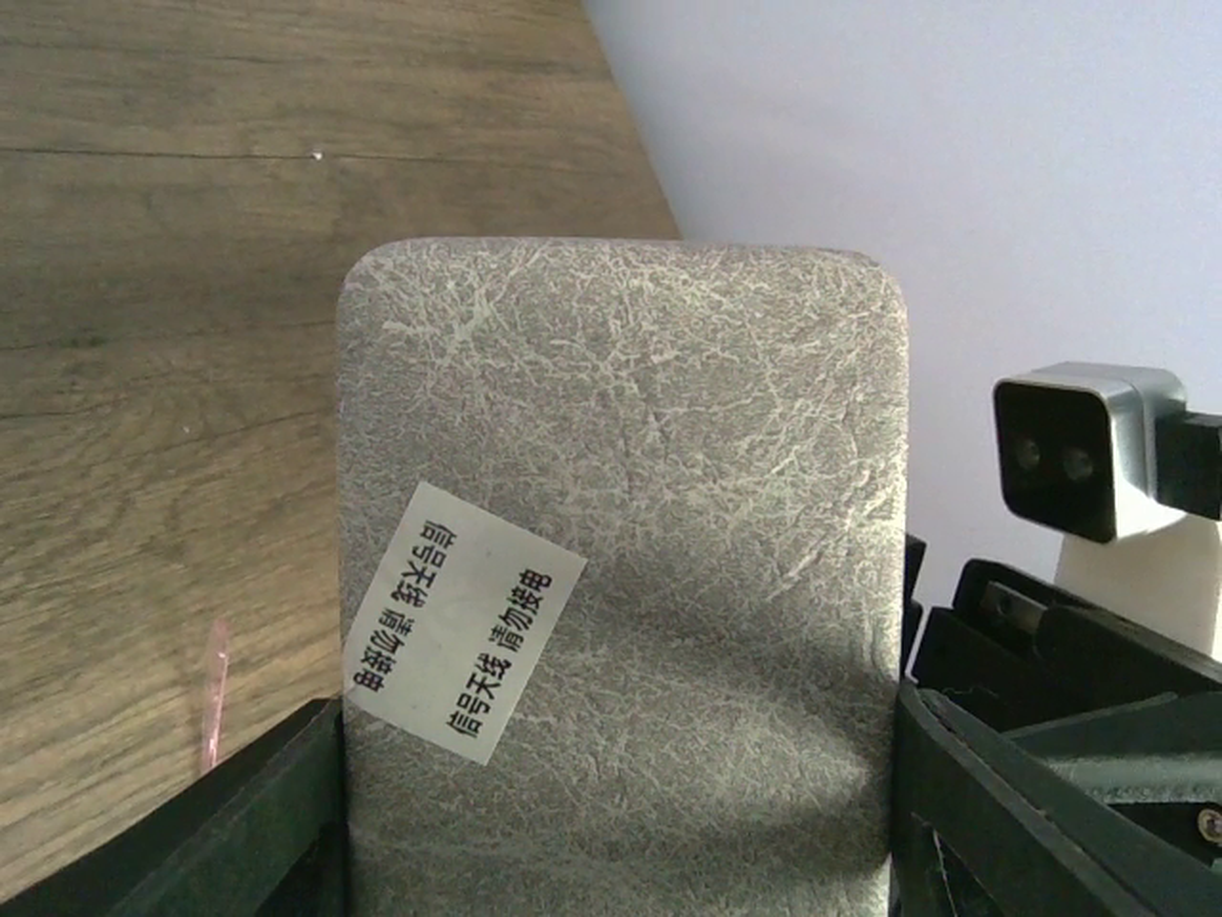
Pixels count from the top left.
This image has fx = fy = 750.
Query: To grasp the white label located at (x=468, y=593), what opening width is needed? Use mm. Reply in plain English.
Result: The white label located at (x=468, y=593) measures 20 millimeters across.
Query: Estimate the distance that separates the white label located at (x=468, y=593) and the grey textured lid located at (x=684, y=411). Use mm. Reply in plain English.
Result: Measured in 3D, the distance from the white label located at (x=468, y=593) to the grey textured lid located at (x=684, y=411) is 31 millimeters.
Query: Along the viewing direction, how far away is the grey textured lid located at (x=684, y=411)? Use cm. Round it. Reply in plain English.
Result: The grey textured lid located at (x=684, y=411) has a depth from the camera of 8 centimeters.
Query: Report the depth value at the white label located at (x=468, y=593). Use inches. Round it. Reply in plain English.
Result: The range from the camera to the white label located at (x=468, y=593) is 3 inches.
